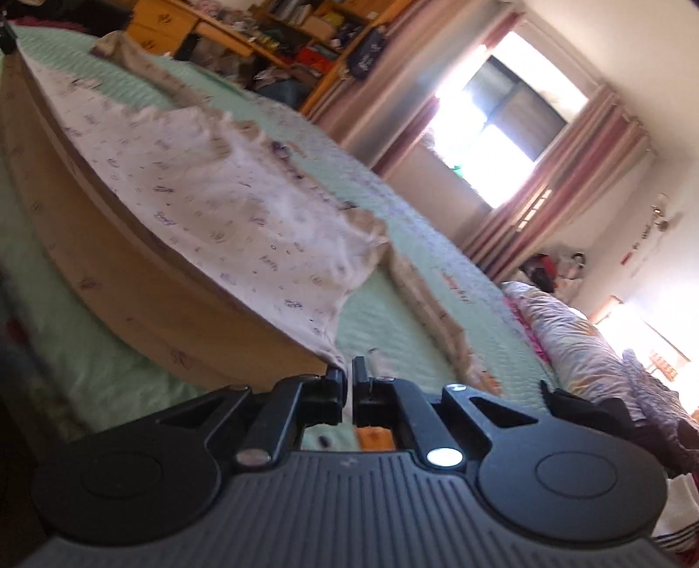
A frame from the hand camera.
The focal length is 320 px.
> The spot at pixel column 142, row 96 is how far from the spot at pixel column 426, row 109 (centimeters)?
235.6cm
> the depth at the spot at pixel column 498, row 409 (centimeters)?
7.3cm
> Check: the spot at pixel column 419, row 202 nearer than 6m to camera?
Yes
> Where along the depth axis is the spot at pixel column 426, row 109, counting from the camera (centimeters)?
224.4cm
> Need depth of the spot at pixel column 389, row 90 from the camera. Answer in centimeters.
217.9cm
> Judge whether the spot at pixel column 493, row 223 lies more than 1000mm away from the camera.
Yes
